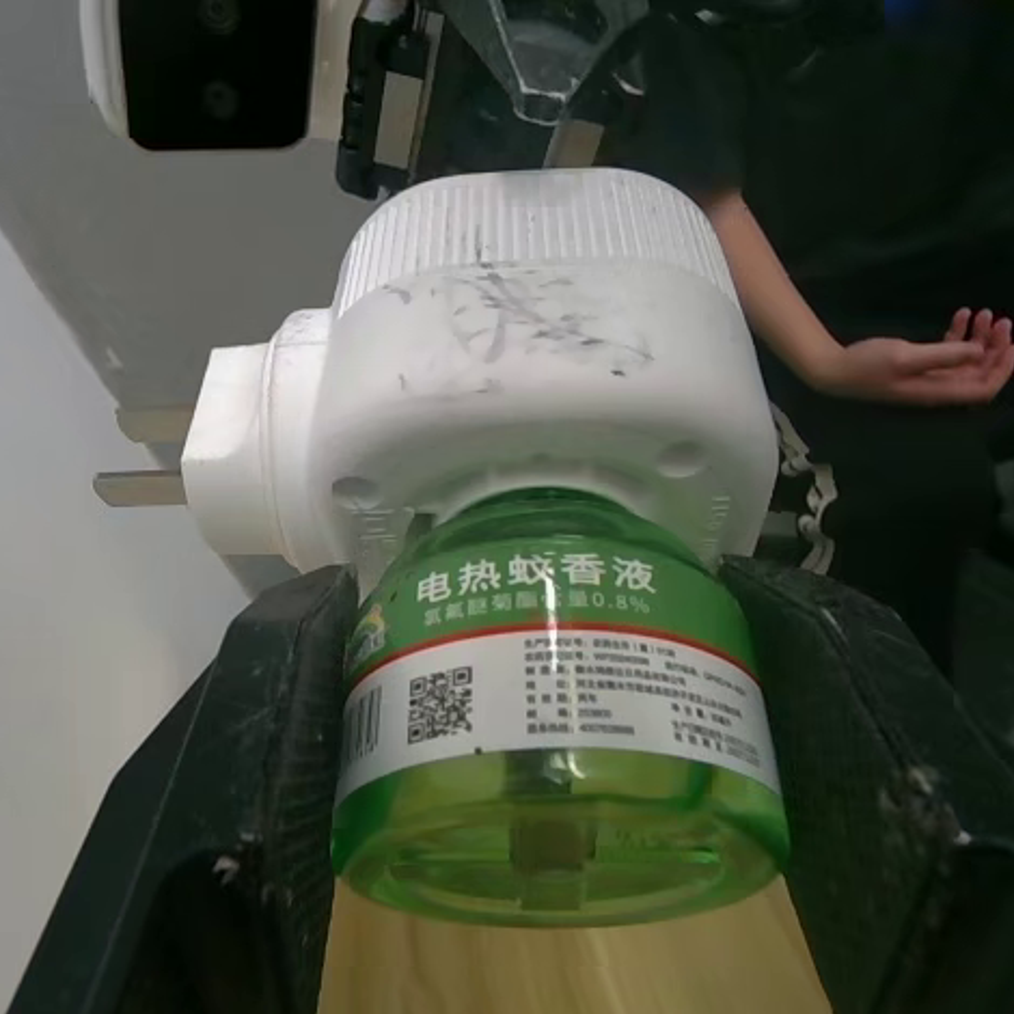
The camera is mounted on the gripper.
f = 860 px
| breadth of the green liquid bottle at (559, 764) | 3.6 cm. |
